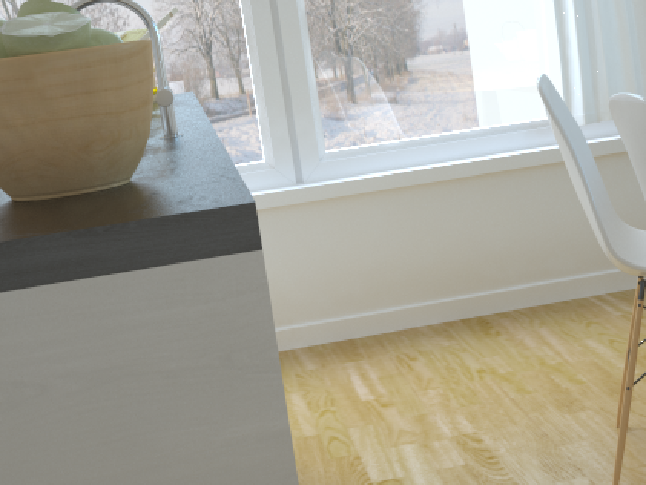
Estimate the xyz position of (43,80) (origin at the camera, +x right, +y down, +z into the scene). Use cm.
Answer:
(-26, -15, 130)

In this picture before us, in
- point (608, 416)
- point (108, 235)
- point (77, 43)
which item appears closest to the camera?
point (108, 235)

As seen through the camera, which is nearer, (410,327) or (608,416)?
(608,416)

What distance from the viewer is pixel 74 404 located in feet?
3.68

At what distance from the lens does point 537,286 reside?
15.5 ft

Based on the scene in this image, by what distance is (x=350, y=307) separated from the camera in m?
4.66

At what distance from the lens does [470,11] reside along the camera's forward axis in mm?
4647

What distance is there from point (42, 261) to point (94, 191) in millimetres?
275

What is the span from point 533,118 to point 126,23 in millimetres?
1426

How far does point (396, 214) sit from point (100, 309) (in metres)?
3.54

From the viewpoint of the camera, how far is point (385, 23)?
462 cm

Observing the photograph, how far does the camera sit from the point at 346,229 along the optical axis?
4.62 m

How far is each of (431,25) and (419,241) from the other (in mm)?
746

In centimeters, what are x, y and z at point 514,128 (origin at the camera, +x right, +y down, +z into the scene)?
(67, -40, 471)

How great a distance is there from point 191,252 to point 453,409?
2655mm

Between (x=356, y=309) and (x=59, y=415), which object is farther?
(x=356, y=309)

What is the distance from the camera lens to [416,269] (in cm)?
466

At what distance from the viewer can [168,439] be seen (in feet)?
3.72

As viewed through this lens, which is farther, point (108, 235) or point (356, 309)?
point (356, 309)

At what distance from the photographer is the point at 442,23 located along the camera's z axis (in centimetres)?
464

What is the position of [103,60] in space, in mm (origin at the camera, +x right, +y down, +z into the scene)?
(-209, -175, 1322)

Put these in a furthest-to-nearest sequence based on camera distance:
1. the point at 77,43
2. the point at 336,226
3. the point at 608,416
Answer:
the point at 336,226
the point at 608,416
the point at 77,43

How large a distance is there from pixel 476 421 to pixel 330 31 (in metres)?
1.63
